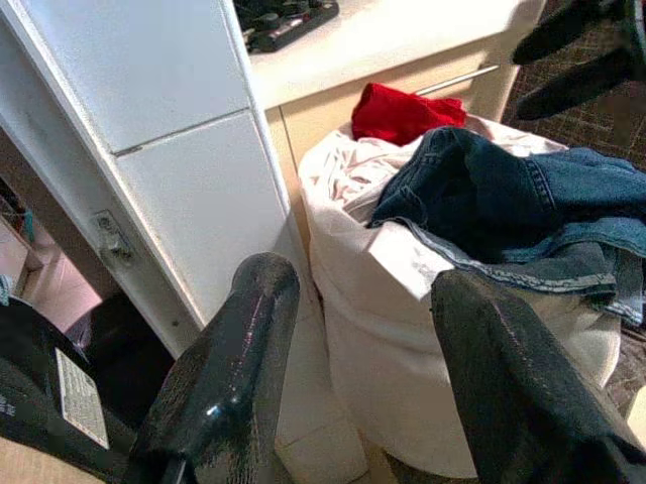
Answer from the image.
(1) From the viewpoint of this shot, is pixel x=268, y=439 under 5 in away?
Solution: Yes.
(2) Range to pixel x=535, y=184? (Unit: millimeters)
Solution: 323 mm.
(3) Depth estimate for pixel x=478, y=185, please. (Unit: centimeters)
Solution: 34.1 cm.
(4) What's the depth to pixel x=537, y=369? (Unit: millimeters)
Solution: 62 mm.
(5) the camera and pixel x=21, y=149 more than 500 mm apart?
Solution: No.
